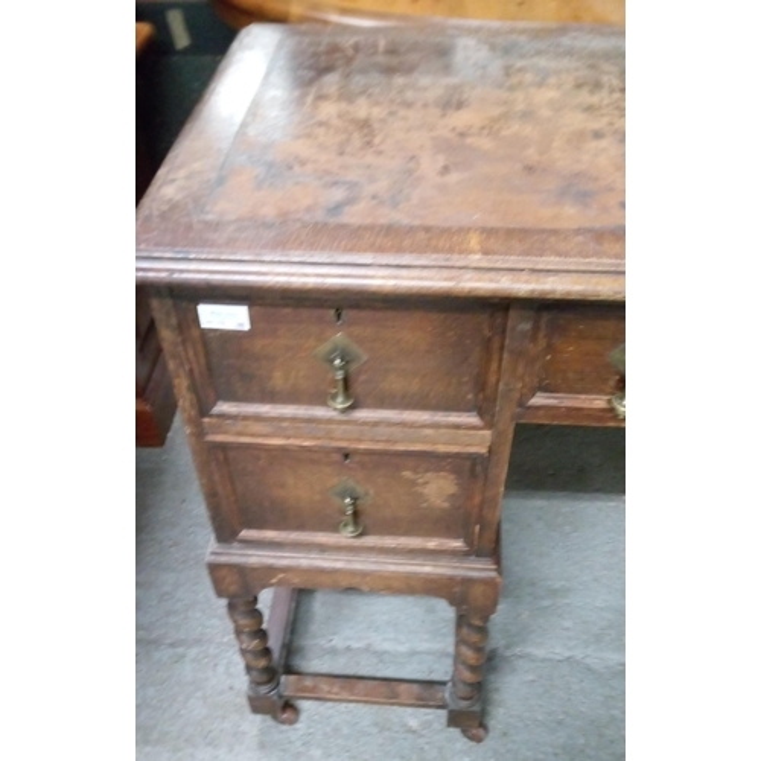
Seen from the camera, the wooden foot near (468, 678) lies at a depth of 5.3ft.
From the camera's viewpoint, the farther of point (148, 148) and the brass escutcheon plate near (340, 350) is point (148, 148).
The wooden foot near (468, 678) lies at a distance from the upper drawer near (369, 355) of about 2.1ft.
The picture puts the lower drawer near (372, 487) at a depth of 4.5ft.
The upper drawer near (369, 355) has a depth from the camera of 4.0ft.
